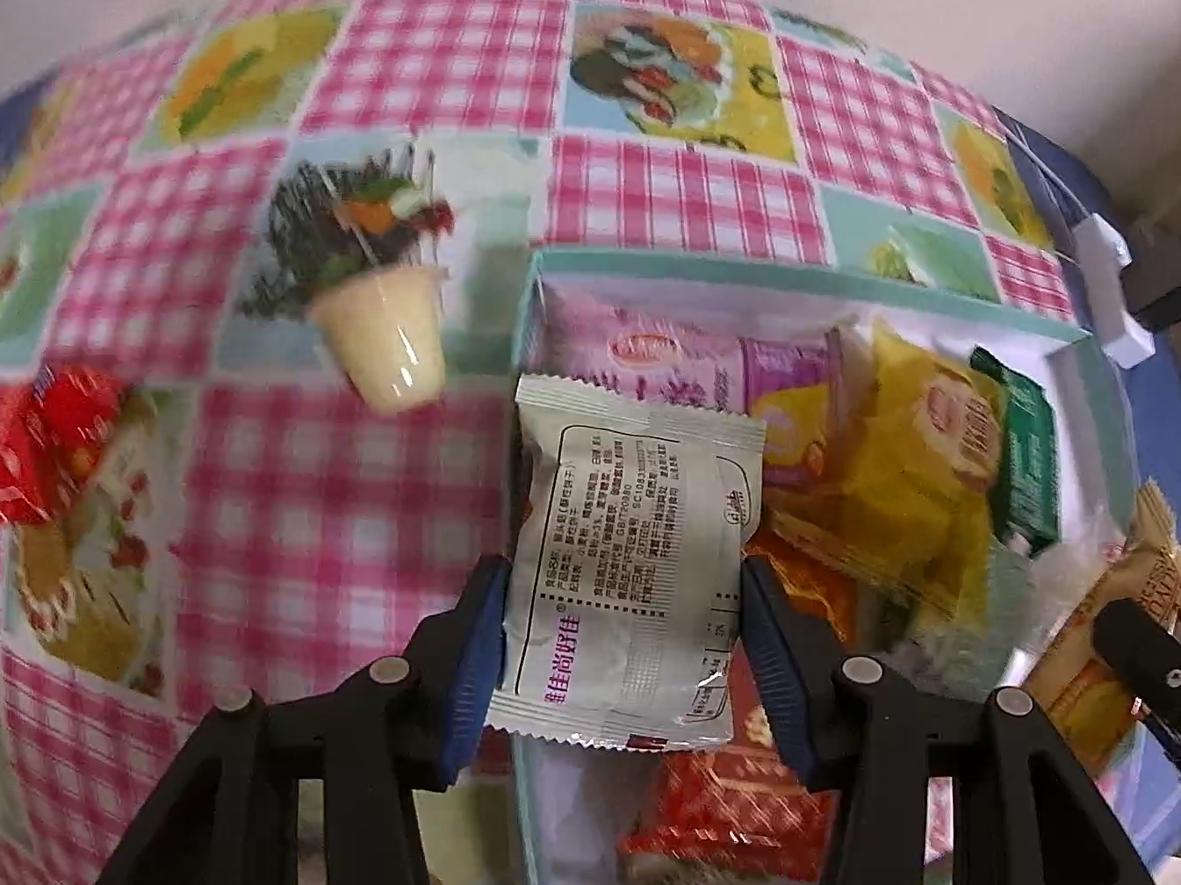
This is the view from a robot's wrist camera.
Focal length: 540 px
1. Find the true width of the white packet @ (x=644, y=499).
4.6 centimeters
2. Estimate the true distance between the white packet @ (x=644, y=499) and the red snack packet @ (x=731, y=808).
8.3 centimeters
